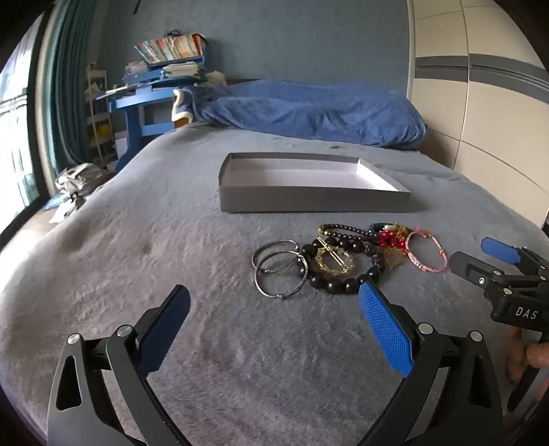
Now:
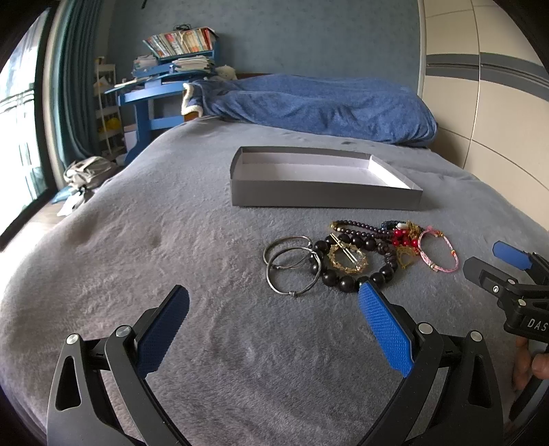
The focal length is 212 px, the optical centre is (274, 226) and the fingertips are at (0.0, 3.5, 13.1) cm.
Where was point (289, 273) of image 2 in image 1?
[276, 276]
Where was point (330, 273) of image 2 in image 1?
[317, 276]
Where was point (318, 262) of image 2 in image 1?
[305, 266]
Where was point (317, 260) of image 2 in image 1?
[304, 263]
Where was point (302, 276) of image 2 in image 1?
[290, 279]
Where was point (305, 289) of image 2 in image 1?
[293, 291]
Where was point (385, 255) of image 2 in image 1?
[372, 257]
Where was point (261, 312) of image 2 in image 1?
[249, 314]
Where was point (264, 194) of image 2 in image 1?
[253, 199]
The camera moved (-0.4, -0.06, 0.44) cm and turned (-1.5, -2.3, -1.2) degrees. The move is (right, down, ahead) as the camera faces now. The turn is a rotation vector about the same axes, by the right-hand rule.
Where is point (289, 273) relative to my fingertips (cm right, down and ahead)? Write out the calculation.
In image 1: (276, 276)
Lens distortion: small
Without the rotation = (276, 276) rotated by (1.5, 2.3, 1.2) degrees = (283, 270)
Parallax in x = 283 - 289 = -6 px, too small to triangulate
Estimated depth: about 17.8 cm
Right of the camera = (x - centre x) * depth / focal length = (289 - 274) * 17.8 / 212 = 1.3 cm
Down from the camera = (y - centre y) * depth / focal length = (273 - 226) * 17.8 / 212 = 3.9 cm
From the fingertips = (right, down, depth) - fingertips = (1.3, 3.9, 17.8) - (0.0, 3.5, 13.1) = (1.3, 0.4, 4.7) cm
Would closing now pinch that exact spot? no
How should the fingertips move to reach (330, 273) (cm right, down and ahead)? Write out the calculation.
In image 1: (317, 276)
Lens distortion: small
Without the rotation = (317, 276) rotated by (1.5, 2.3, 1.2) degrees = (325, 272)
Parallax in x = 325 - 330 = -5 px, too small to triangulate
Estimated depth: about 16.6 cm
Right of the camera: about 4.5 cm
Down from the camera: about 3.8 cm
From the fingertips = (right, down, depth) - fingertips = (4.5, 3.8, 16.6) - (0.0, 3.5, 13.1) = (4.5, 0.3, 3.5) cm
Would closing now pinch that exact spot? no
